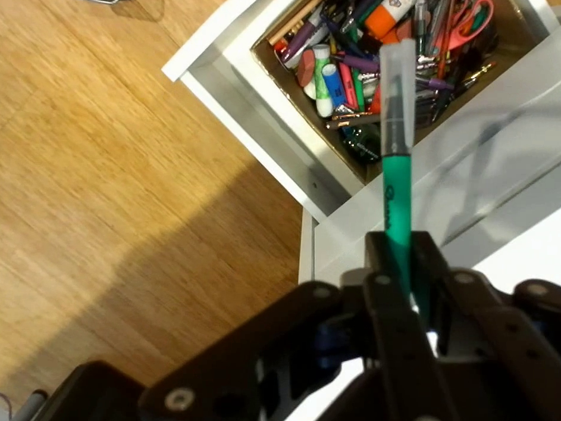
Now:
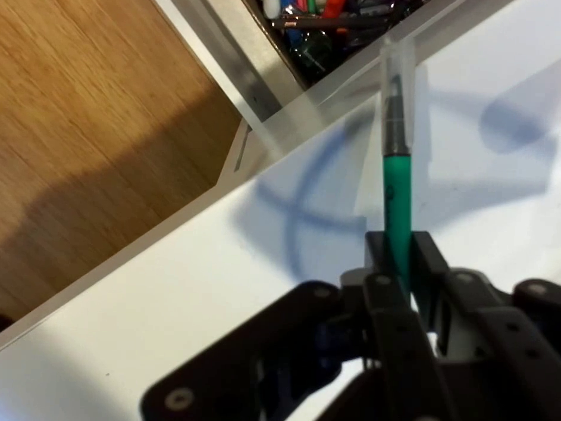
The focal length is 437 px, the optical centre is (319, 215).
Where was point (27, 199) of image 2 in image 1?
[115, 260]
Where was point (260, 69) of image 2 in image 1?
[316, 151]
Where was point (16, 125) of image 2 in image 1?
[101, 198]
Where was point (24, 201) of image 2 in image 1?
[112, 262]
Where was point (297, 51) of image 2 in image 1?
[351, 143]
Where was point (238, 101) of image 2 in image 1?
[302, 198]
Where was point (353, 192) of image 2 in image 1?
hidden
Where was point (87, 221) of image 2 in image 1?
[167, 275]
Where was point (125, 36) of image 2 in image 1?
[188, 110]
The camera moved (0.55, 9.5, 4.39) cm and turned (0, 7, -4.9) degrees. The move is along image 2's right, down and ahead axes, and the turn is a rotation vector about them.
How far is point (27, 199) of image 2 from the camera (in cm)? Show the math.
Match in image 1: (115, 260)
Lens distortion: small
Corrected for the turn = (115, 260) rotated by (0, -7, 4.9) degrees = (42, 242)
Shift in y = 242 − 199 = 43 px
Pixels from centre = 242 − 215 = 27 px
Depth = (focal length × move down − pixels from centre × move ahead) / shift = (437 × 9.5 − 27 × 4.39) / 43 = (4151.5 − 118.53) / 43 = 4032.97 / 43 = 93.8 cm
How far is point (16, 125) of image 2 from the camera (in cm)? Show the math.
Match in image 1: (101, 198)
Lens distortion: small
Corrected for the turn = (101, 198) rotated by (0, -7, 4.9) degrees = (32, 174)
Shift in y = 174 − 125 = 49 px
Pixels from centre = 174 − 215 = -41 px
Depth = (focal length × move down − pixels from centre × move ahead) / shift = (437 × 9.5 − (-41) × 4.39) / 49 = (4151.5 − (-179.99)) / 49 = 4331.49 / 49 = 88.4 cm
